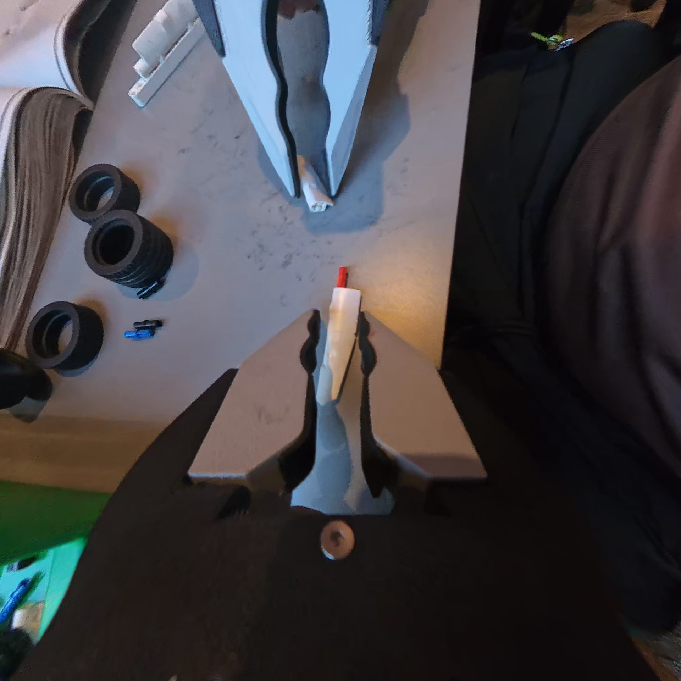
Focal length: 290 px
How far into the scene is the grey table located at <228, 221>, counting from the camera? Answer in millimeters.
183 mm.
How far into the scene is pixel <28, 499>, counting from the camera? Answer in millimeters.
145 mm.
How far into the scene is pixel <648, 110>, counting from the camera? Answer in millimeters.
157 mm.
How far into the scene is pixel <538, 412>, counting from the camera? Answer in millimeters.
220 mm.
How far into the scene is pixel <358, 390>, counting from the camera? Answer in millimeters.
150 mm.
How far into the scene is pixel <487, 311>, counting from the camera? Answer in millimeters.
252 mm.
